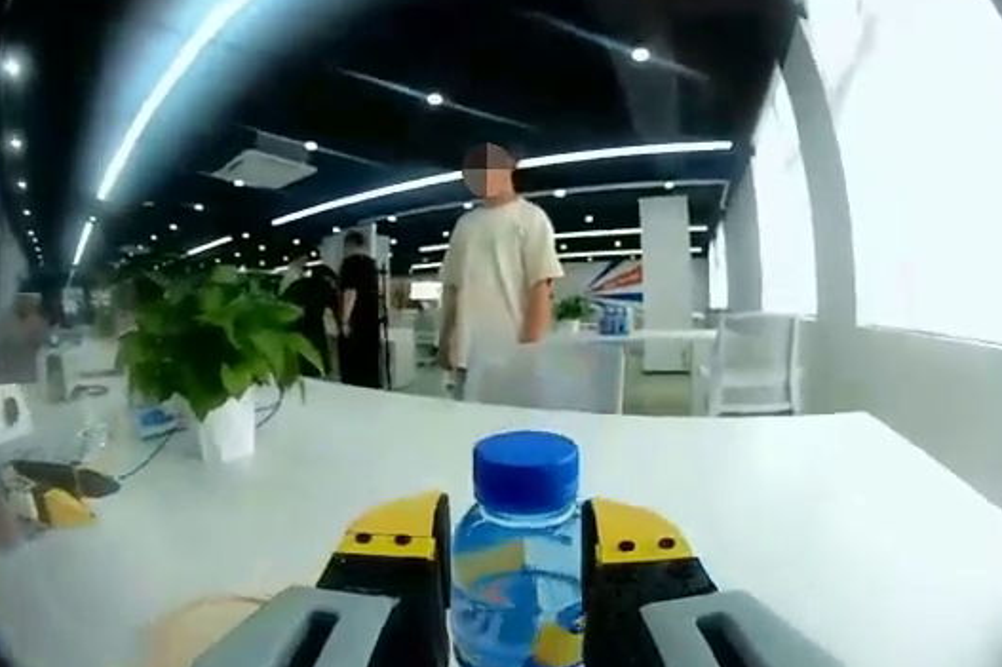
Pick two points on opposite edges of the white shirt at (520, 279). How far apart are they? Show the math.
Actual size ≈ 41.2 cm
Edges: (454, 287), (562, 275)
Apparent size = √((562 − 454)² + (287 − 275)²) = 109 px
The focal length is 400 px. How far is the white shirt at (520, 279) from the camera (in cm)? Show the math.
Depth = focal length × actual size ÷ apparent size = 400 × 41.2 ÷ 109 = 151.2 cm
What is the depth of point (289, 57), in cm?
220.2
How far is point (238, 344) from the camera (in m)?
0.472
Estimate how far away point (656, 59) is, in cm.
261.8
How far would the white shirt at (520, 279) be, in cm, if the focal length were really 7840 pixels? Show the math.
Depth = focal length × actual size ÷ apparent size = 7840 × 41.2 ÷ 109 = 2963.4 cm
